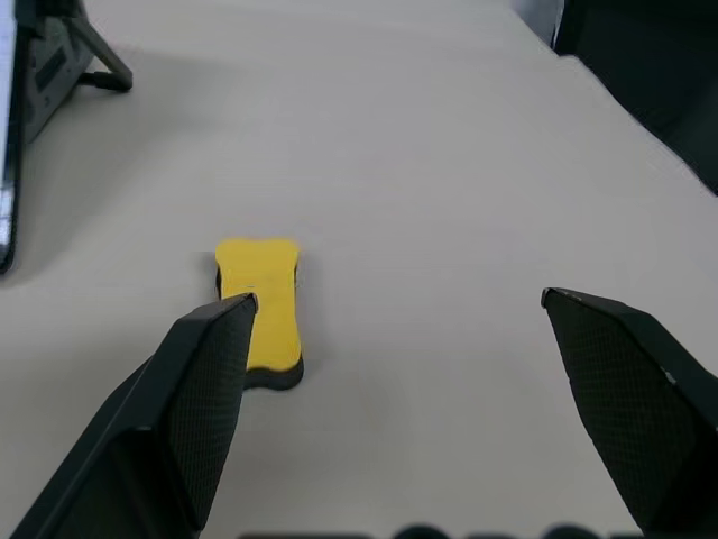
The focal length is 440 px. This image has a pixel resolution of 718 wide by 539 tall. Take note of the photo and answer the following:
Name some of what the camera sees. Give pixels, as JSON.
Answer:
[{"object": "eraser", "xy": [261, 310]}]

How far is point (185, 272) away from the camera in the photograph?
0.632ft

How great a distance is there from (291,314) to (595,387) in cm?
11.2

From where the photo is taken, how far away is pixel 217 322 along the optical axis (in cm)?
7.9

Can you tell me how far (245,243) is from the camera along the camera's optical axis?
190 mm

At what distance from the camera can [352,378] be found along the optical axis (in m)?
0.18

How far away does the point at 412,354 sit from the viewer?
186 mm

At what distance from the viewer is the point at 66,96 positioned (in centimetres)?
24.8

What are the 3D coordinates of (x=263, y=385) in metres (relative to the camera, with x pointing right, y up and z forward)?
(-0.033, -0.043, 0.162)

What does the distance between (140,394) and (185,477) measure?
14 mm

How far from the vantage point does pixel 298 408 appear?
16.4cm

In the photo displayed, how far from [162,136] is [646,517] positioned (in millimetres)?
260

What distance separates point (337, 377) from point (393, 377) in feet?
0.07

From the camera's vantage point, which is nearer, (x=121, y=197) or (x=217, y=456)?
(x=217, y=456)

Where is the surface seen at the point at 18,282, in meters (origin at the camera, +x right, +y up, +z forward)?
(-0.134, -0.005, 0.175)

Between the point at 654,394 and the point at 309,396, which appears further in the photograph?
the point at 309,396

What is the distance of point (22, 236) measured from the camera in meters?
0.19

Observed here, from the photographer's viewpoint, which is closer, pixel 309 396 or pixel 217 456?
pixel 217 456
